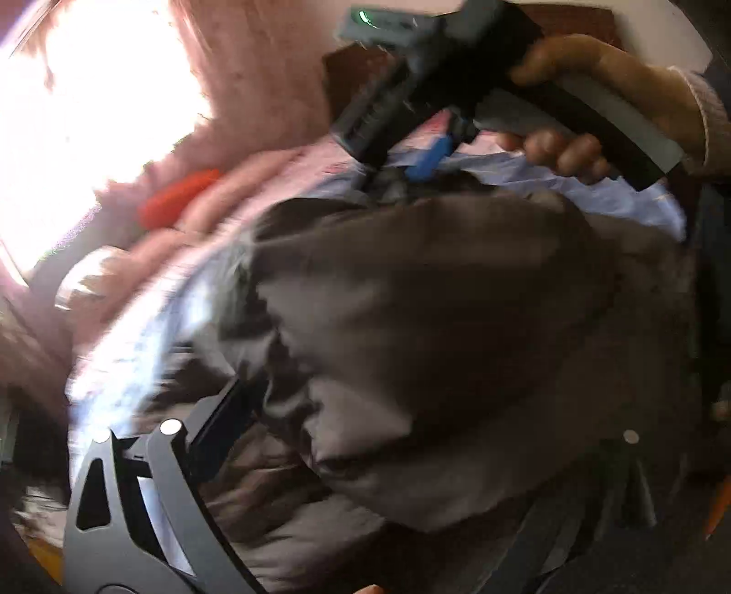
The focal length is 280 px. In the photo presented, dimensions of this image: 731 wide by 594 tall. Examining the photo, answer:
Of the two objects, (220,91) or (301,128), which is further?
(301,128)

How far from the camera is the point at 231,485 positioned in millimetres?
152

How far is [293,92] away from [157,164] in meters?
0.94

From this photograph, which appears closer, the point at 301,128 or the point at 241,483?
the point at 241,483

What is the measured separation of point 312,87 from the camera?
57.99 inches

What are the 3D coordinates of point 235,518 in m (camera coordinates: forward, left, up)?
(0.132, 0.092, -0.155)

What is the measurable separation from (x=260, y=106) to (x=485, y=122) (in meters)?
1.71

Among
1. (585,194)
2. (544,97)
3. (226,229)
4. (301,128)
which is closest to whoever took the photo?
(544,97)

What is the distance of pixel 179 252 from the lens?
96.5cm

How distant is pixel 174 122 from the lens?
101.4cm

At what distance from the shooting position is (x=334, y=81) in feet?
4.73

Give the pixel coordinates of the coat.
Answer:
[434,320]

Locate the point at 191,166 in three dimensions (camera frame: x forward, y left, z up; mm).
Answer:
(1171, 942, 691)

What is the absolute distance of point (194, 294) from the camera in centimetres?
61.1

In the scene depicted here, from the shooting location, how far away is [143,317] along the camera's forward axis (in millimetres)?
646

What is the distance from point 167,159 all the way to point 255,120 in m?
0.56

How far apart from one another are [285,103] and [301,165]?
64.4 cm

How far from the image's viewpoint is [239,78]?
1139mm
